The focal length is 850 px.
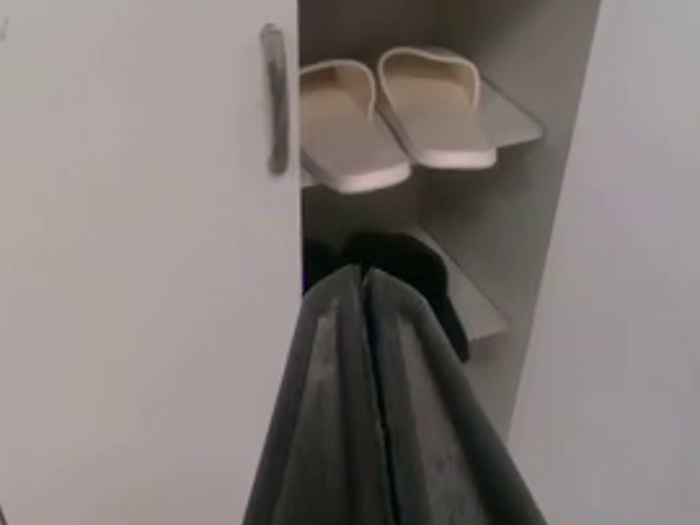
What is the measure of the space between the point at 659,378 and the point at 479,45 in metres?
0.313

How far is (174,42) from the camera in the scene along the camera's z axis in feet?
1.386

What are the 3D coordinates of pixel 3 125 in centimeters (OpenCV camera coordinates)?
(-17.0, -6.7, 40.8)

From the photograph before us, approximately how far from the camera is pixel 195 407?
55.7 cm

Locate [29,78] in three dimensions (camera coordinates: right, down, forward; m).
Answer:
(-0.154, -0.088, 0.402)

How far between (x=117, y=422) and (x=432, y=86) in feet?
1.185

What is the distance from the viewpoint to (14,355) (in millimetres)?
483

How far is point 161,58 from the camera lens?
1.389 ft

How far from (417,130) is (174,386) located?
0.262 metres

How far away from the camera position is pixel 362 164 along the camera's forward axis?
613 mm

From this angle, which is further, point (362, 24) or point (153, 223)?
point (362, 24)

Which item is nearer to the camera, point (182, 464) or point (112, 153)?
point (112, 153)

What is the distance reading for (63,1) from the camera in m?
0.390

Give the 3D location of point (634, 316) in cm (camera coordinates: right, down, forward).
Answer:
(22.8, 4.5, 69.5)

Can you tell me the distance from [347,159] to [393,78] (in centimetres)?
11.2

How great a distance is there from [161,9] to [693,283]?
0.444m

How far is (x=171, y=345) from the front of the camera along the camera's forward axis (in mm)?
521

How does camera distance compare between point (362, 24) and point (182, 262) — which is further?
point (362, 24)

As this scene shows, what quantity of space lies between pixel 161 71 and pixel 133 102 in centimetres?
2.1

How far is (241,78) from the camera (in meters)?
0.446

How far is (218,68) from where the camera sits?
1.436ft
